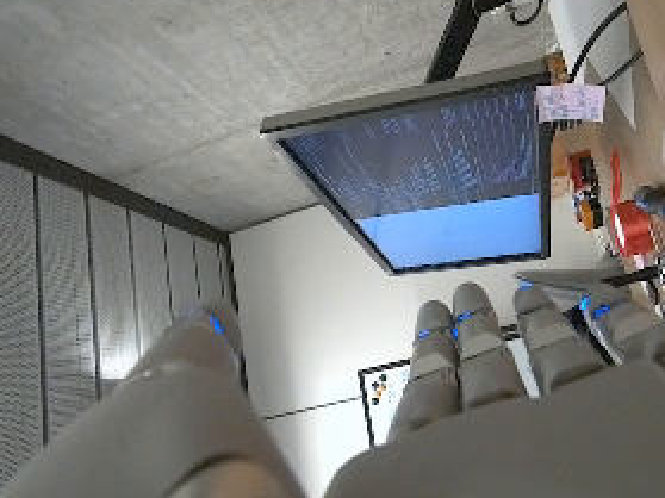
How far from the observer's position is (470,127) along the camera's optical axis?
0.676 meters

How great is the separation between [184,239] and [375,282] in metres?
0.883

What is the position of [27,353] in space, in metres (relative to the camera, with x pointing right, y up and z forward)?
(-0.883, -0.286, 1.639)

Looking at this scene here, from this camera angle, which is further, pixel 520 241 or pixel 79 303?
pixel 79 303

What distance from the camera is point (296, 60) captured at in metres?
1.616

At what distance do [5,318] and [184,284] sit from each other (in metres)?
0.819

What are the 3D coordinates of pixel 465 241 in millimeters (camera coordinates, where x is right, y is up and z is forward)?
(260, 12, 994)

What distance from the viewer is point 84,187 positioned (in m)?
2.005

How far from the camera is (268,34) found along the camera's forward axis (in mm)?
1494

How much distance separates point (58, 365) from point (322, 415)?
1.117 m

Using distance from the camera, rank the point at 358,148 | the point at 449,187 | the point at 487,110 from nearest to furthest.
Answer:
the point at 487,110, the point at 358,148, the point at 449,187

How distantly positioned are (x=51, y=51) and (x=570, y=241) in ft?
6.464

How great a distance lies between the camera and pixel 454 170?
0.772m

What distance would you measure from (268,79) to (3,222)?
881 mm

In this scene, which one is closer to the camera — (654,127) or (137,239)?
(654,127)

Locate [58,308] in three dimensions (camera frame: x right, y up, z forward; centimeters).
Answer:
(-86.2, -17.8, 177.8)

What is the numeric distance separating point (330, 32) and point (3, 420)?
1.329m

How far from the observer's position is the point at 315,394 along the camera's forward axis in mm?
2442

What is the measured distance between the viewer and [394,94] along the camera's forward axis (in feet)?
2.155

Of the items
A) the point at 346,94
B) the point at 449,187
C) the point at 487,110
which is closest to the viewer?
the point at 487,110

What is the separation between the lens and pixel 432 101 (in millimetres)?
641

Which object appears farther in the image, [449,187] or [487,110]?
[449,187]

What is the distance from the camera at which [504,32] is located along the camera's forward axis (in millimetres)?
1695
